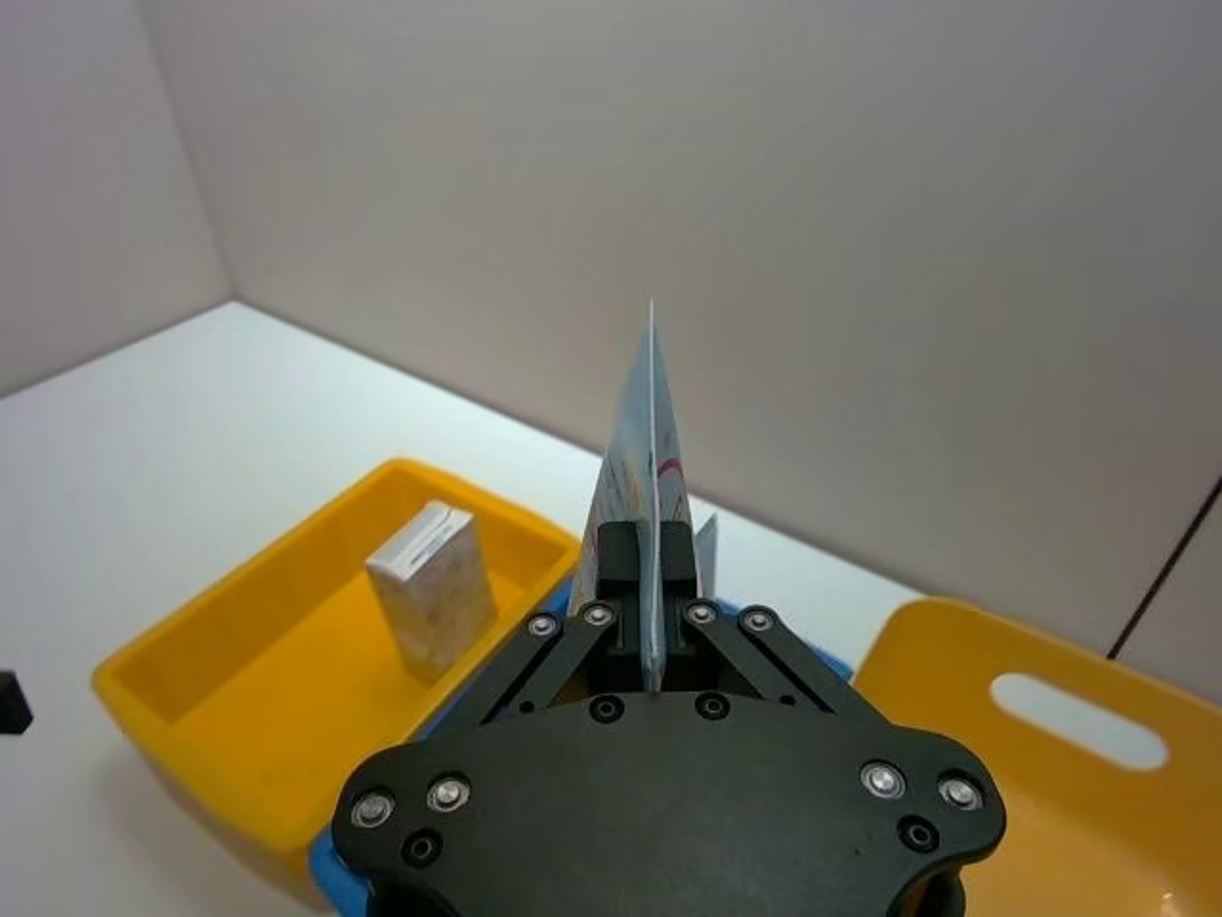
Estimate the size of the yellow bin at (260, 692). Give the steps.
Real span ≈ 24.3 cm
Opposite edges: (184, 790), (458, 478)
Apparent span = √((458 - 184)² + (790 - 478)²) = 415 px
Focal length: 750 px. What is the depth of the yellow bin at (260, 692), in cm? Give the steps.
Distance from the camera = focal length · real span / apparent span = 750 · 24.3 / 415 = 43.9 cm
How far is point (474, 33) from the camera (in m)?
0.480
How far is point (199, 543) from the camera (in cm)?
58.2
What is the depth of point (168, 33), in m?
0.681
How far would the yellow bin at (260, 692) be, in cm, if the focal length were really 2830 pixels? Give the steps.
Distance from the camera = focal length · real span / apparent span = 2830 · 24.3 / 415 = 165.7 cm
